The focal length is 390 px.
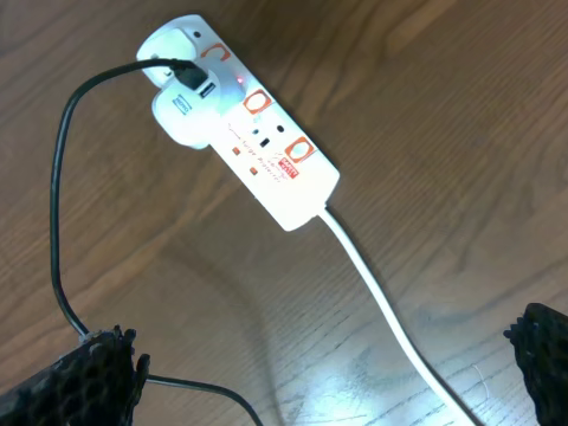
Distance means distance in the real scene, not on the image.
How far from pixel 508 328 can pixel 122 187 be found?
36.3 centimetres

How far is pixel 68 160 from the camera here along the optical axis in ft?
1.226

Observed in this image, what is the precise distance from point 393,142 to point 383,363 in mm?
192

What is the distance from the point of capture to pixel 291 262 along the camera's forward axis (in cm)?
33.9

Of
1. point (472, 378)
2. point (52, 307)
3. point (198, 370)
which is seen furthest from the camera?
point (52, 307)

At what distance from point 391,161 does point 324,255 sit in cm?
9.9

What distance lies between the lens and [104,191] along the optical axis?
368 millimetres

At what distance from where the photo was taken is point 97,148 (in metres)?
0.369

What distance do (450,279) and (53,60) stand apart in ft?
1.364

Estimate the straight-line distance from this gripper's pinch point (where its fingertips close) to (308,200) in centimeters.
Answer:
22.1

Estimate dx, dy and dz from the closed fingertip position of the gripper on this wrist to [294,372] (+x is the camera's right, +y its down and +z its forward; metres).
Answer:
(0.003, 0.106, 0.244)

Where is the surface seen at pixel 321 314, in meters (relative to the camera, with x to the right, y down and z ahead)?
(0.033, 0.088, 0.335)

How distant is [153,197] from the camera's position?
36.0 cm

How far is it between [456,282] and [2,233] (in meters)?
0.422

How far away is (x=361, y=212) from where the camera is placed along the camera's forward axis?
0.330m

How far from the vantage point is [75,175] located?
1.222 ft

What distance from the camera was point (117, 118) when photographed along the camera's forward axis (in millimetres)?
366

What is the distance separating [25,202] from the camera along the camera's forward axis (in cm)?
38.0

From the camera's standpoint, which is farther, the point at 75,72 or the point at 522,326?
the point at 75,72

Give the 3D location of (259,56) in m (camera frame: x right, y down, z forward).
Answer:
(-0.021, -0.141, 0.345)

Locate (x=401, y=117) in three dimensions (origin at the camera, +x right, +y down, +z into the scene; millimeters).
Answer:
(102, -82, 325)

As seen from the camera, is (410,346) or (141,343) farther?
(141,343)

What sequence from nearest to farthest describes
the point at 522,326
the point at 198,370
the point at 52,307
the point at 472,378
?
the point at 522,326 < the point at 472,378 < the point at 198,370 < the point at 52,307

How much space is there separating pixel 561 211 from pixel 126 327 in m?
0.396

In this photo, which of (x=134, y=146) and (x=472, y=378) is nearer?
(x=472, y=378)

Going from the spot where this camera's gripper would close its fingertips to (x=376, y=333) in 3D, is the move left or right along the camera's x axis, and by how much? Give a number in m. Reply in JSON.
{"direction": "right", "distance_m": 0.074}

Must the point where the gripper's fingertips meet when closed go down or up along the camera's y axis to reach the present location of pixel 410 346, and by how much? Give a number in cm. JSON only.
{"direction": "down", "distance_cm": 7.9}
